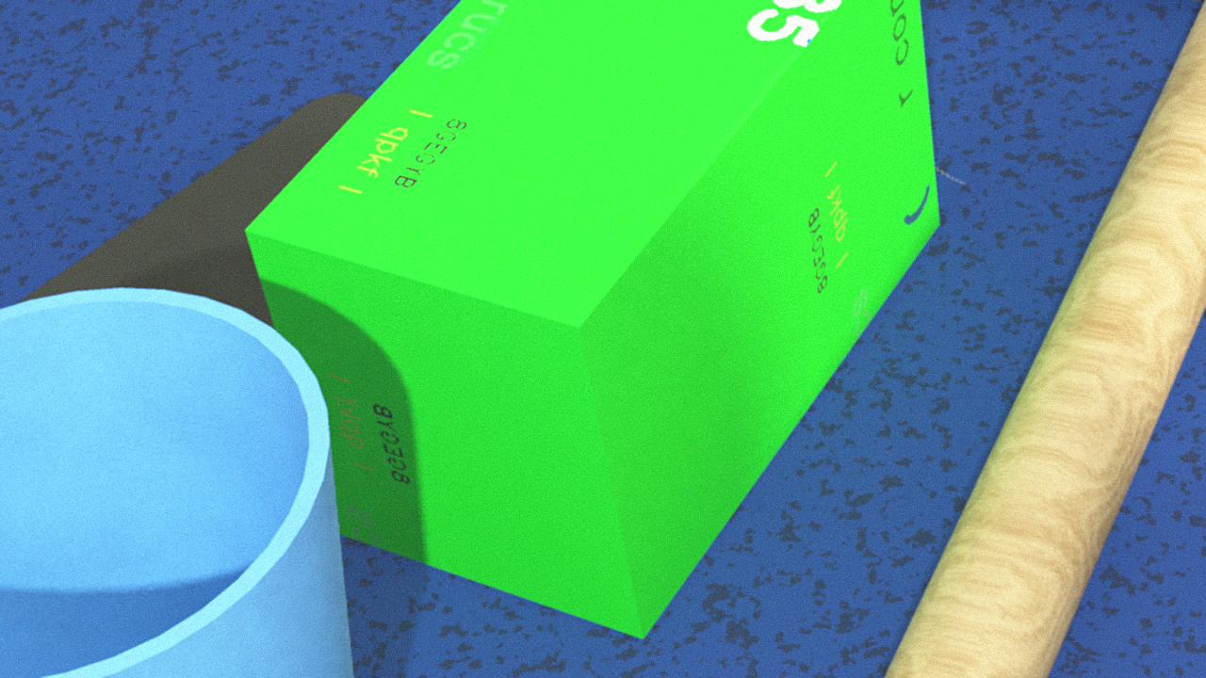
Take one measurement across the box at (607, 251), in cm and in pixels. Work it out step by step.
Actual size ≈ 10.4 cm
Edges: (379, 89), (813, 398)
Apparent size = sqrt((813 - 379)^2 + (398 - 89)^2) = 533 px
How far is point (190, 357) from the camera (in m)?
0.467
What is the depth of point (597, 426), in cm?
48.5
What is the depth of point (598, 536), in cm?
50.7
